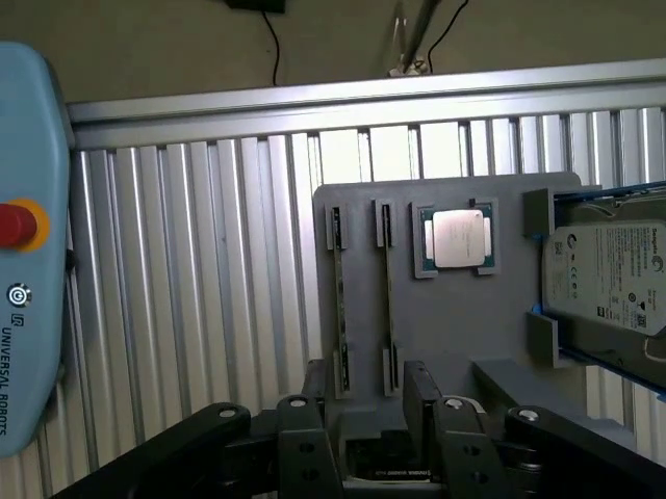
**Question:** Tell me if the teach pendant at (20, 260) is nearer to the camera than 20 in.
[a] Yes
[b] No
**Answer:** a

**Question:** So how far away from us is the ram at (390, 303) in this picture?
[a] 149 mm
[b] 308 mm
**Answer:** b

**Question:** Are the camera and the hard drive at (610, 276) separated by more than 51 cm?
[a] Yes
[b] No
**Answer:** b

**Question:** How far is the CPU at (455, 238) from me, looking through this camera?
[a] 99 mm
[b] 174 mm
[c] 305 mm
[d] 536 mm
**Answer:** c

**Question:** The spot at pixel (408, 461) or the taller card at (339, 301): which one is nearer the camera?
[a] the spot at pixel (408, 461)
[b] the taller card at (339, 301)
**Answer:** a

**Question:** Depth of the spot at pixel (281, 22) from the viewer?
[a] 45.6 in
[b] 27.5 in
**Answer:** a

